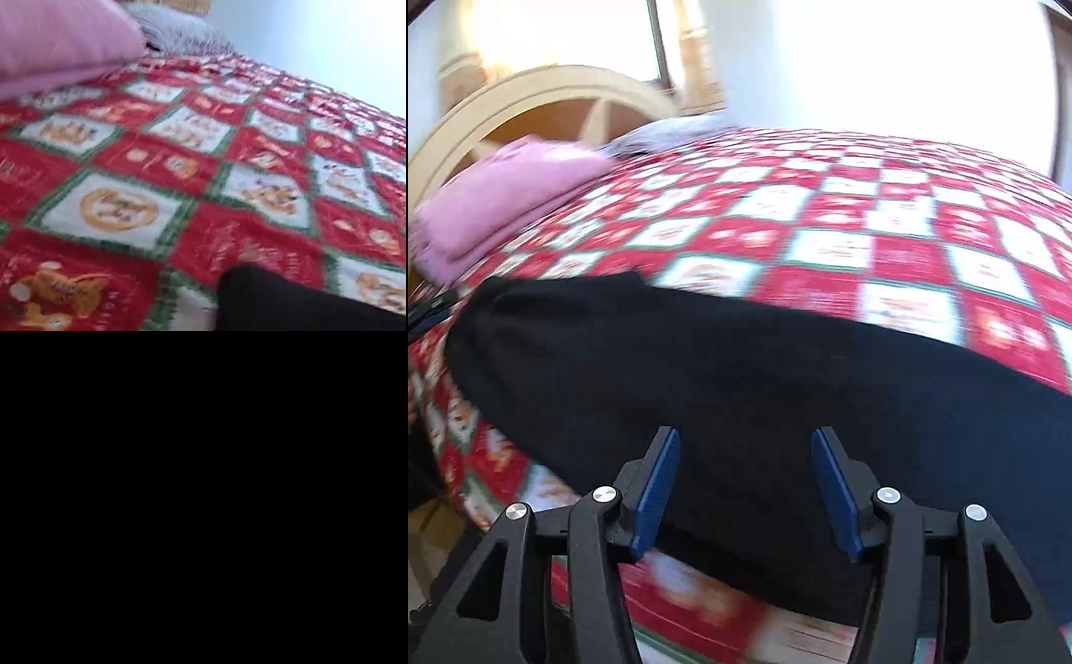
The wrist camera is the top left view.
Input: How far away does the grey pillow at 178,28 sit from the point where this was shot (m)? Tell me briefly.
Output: The grey pillow at 178,28 lies at roughly 1.114 m from the camera.
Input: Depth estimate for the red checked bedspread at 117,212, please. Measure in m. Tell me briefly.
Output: The red checked bedspread at 117,212 sits 0.238 m from the camera.
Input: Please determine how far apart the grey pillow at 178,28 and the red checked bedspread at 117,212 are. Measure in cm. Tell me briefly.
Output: From the grey pillow at 178,28 to the red checked bedspread at 117,212 it is 98.8 cm.
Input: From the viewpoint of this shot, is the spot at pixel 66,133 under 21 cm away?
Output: no
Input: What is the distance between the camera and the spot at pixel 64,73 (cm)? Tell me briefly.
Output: In this image, the depth of the spot at pixel 64,73 is roughly 46.5 cm.
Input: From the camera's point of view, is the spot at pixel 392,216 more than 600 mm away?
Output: no
